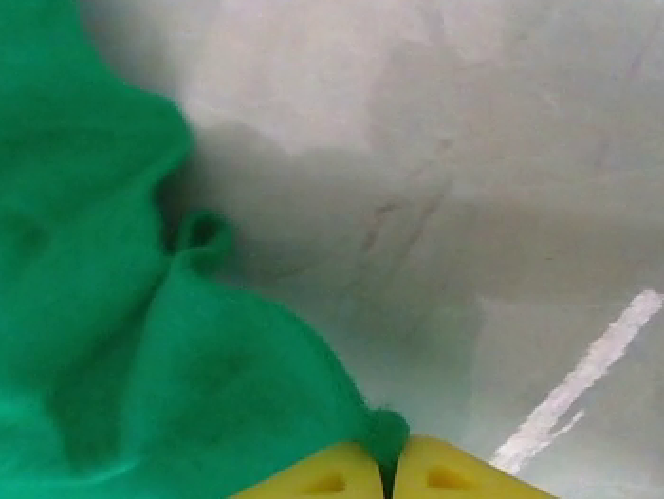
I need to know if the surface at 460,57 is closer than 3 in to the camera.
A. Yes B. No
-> B.
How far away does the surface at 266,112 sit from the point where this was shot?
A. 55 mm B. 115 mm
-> B.
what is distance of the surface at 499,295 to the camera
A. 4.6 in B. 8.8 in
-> A.
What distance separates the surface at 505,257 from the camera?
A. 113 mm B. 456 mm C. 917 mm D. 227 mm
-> A.
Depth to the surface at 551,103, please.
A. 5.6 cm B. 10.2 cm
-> B.
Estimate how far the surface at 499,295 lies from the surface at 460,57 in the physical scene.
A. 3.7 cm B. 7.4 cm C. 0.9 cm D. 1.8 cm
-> A.
